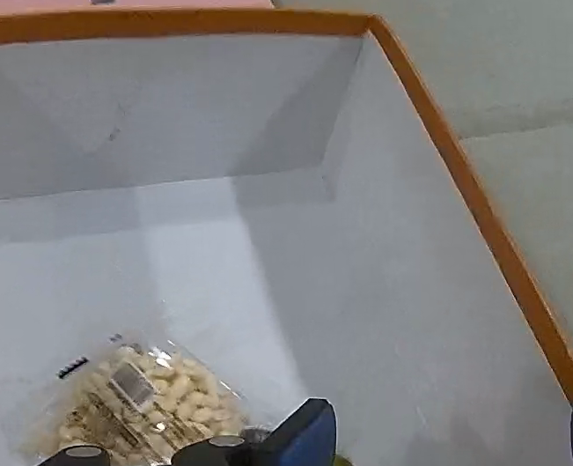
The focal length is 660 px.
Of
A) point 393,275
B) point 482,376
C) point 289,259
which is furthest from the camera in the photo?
point 289,259

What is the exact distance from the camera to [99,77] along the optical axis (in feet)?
0.945

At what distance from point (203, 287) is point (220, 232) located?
3.5cm

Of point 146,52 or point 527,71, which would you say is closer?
point 146,52

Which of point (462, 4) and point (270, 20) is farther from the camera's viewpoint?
point (462, 4)

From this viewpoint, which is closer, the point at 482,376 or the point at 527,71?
the point at 482,376

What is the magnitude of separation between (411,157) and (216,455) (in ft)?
0.684

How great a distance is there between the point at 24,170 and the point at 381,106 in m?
0.181

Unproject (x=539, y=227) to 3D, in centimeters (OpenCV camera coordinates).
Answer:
(16.1, -0.4, 39.8)

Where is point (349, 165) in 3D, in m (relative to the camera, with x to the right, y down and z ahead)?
(0.033, -0.035, 0.342)

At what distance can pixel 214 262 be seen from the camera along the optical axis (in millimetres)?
333

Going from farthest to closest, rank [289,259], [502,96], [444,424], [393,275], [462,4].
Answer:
[462,4] → [502,96] → [289,259] → [393,275] → [444,424]

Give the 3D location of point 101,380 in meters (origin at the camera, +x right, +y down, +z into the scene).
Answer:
(-0.076, 0.057, 0.253)

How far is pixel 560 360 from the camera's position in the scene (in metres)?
0.204

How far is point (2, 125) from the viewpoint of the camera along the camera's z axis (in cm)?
28.9

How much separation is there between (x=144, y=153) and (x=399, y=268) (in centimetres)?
14.2

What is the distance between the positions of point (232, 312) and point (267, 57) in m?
0.122

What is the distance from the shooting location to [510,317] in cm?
22.7

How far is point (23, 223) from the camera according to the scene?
12.66 inches

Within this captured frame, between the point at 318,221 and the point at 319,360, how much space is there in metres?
0.083

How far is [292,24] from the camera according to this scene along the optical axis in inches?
11.72

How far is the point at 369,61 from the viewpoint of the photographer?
309 millimetres

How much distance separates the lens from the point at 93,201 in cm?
33.8
